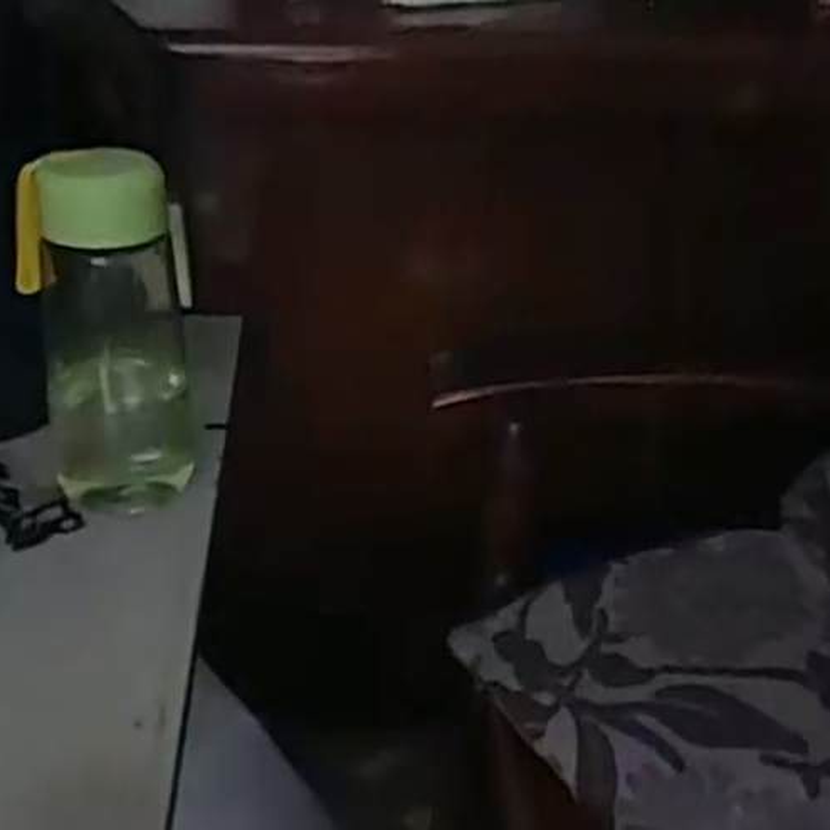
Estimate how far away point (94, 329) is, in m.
0.60
